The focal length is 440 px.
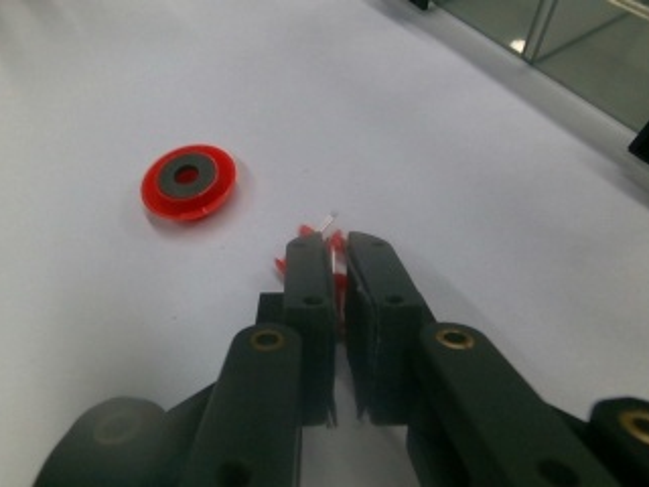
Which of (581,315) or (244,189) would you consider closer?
(581,315)

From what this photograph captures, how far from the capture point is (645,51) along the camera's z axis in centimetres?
11.9

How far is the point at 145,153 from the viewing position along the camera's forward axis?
15.0 centimetres

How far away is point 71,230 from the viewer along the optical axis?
13.5 centimetres

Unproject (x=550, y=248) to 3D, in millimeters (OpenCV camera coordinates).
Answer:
(59, 1, 120)

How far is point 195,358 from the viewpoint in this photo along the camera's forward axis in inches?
4.35

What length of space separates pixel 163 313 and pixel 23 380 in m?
0.04

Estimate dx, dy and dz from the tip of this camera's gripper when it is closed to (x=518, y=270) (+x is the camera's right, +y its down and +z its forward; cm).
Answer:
(4.8, 0.1, 0.5)

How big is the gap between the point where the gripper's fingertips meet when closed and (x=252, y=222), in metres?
0.03

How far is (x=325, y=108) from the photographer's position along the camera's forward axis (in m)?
0.15

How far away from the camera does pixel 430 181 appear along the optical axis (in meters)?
0.13

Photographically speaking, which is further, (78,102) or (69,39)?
(69,39)

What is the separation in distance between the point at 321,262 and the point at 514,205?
0.07 m

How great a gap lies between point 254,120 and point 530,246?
0.10 metres

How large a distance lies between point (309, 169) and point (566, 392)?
3.57 inches

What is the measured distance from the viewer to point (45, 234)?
135 millimetres

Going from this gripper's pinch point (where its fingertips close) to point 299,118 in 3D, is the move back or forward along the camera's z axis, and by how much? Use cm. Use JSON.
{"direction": "forward", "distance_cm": 4.0}

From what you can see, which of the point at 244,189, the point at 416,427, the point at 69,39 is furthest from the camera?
the point at 69,39

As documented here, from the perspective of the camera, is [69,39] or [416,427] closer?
[416,427]

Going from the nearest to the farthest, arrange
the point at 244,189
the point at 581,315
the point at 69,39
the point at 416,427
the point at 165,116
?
the point at 416,427 < the point at 581,315 < the point at 244,189 < the point at 165,116 < the point at 69,39

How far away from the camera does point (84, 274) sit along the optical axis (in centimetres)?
12.6

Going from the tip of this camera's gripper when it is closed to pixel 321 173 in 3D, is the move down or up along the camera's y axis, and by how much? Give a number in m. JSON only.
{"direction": "up", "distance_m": 0.028}

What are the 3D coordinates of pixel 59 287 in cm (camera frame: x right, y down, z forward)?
(-7.8, 1.3, 12.5)

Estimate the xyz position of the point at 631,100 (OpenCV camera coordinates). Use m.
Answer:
(0.088, -0.041, 0.131)

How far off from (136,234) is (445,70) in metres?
0.12

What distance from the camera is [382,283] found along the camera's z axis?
0.08 meters

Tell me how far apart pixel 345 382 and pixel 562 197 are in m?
0.08
